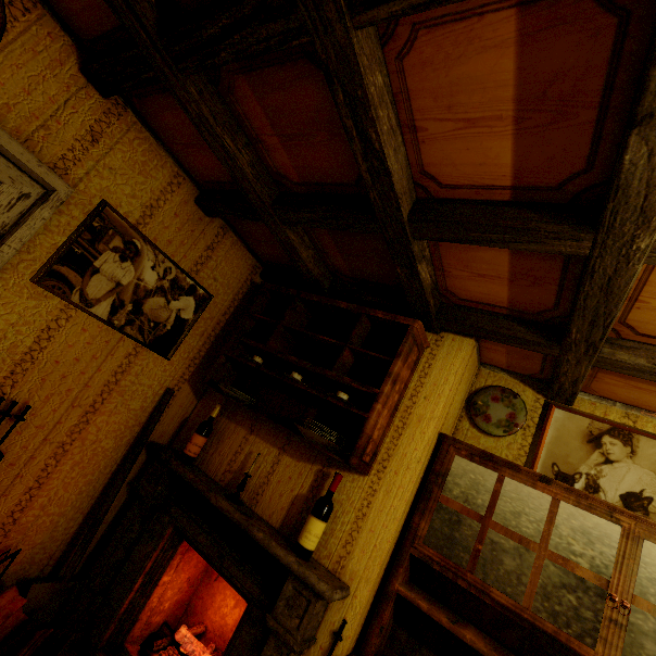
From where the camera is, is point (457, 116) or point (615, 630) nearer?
point (457, 116)

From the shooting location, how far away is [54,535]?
7.33 ft

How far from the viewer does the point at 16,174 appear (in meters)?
1.68

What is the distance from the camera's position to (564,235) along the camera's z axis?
1253mm

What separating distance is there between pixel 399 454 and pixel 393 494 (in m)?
0.22

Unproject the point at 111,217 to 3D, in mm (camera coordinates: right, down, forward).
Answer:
(-1284, -651, 2054)

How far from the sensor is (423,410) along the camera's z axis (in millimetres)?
2159

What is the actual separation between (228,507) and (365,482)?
0.84 m

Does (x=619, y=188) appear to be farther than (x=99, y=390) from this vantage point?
No

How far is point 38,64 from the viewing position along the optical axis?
1658 millimetres

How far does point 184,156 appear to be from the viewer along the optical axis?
223 cm

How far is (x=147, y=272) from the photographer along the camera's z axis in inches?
90.5

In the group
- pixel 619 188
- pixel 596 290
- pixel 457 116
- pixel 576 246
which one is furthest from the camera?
pixel 596 290

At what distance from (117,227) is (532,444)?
2.99 m

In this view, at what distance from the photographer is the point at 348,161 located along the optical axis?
160 centimetres

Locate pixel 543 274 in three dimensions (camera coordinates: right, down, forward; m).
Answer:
(1.00, -0.25, 1.62)

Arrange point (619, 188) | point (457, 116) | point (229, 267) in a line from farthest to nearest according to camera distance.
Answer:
point (229, 267)
point (457, 116)
point (619, 188)

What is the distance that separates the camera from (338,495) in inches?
82.4

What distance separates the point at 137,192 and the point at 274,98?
1157 mm

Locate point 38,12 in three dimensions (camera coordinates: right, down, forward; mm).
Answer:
(-1344, -1462, 1618)

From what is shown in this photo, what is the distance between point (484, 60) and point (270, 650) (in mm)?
2579

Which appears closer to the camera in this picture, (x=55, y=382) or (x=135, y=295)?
(x=55, y=382)

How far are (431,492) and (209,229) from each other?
233 centimetres
